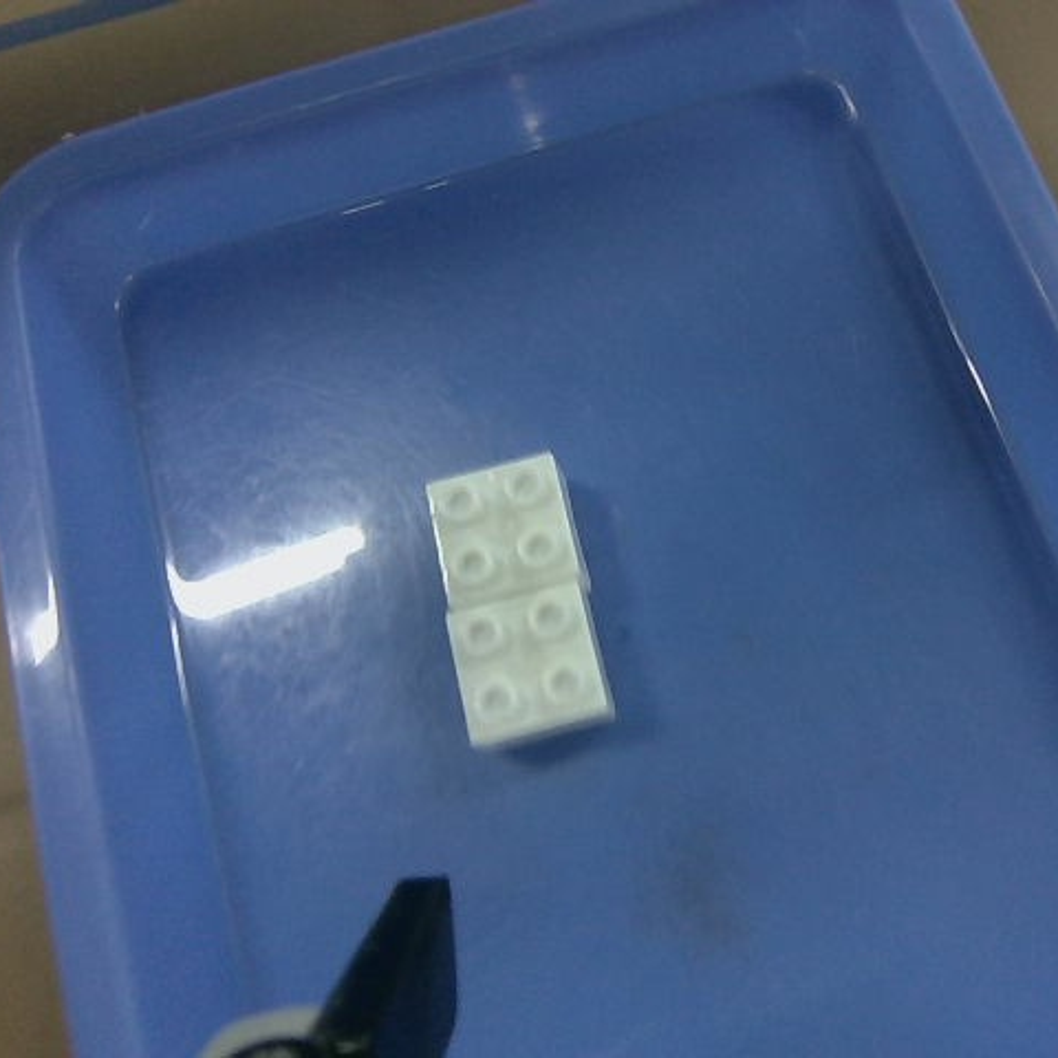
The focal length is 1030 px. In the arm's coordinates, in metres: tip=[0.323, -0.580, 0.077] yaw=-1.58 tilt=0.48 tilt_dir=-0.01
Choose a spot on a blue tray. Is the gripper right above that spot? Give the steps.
Blue tray: pixel (730, 254)
Going straight down, the gripper lands at: (739, 906)
Error right in the image ≈ 0.003 m
Error up in the image ≈ 0.170 m
Image right, in the arm's axes = (cos(yaw), sin(yaw)) = (cos(-1.58), sin(-1.58)) = (-0.009, -1.000)
Image up, in the arm's axes = (-sin(yaw), cos(yaw)) = (1.000, -0.009)
Move = error right × image right + error up × image up = 0.003 × (-0.009, -1.000) + 0.170 × (1.000, -0.009) = (0.170, -0.005) m
Target = tip + move = (0.323, -0.580) + (0.170, -0.005) = (0.493, -0.585) m
Length of the move = √(0.170² + (-0.005)²) = 0.170 m
Lined up (within 0.02 m)? 0.170 ≥ 0.02, so no
